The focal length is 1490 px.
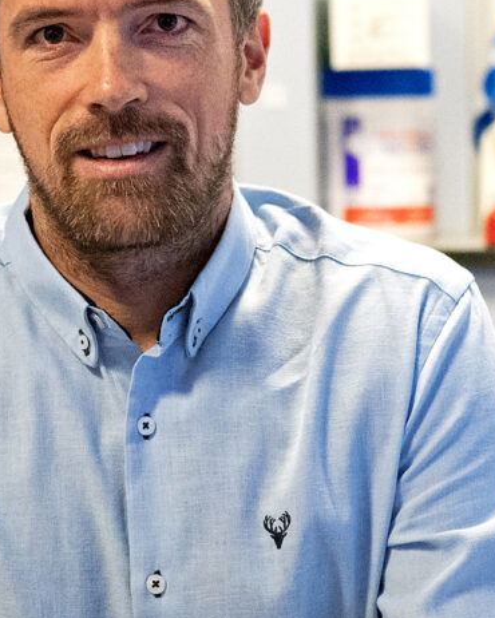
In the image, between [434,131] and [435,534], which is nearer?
[435,534]

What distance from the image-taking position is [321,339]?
49.8 inches

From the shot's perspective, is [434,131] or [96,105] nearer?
[96,105]

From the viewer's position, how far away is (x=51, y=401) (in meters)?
1.23

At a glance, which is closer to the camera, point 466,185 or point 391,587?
point 391,587

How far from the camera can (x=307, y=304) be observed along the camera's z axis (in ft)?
4.29

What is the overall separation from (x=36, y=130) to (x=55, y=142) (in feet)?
0.09

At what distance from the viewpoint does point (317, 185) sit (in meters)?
2.35

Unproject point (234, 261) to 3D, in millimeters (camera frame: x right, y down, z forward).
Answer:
(-11, -41, 1295)

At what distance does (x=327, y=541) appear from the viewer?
1.20 metres

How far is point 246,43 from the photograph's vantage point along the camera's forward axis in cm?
140

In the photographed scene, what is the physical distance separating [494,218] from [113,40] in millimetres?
1192

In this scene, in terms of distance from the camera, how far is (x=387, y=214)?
2297mm

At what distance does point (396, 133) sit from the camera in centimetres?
233

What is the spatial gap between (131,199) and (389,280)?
24cm

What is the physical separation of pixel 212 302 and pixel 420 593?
0.98 feet

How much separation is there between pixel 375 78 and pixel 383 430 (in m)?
1.21

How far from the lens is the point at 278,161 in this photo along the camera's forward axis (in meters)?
2.31

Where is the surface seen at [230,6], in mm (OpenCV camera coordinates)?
(-15, -266, 1332)

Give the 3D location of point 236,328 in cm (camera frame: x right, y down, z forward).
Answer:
(-1, 2, 126)

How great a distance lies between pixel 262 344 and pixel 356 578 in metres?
0.21
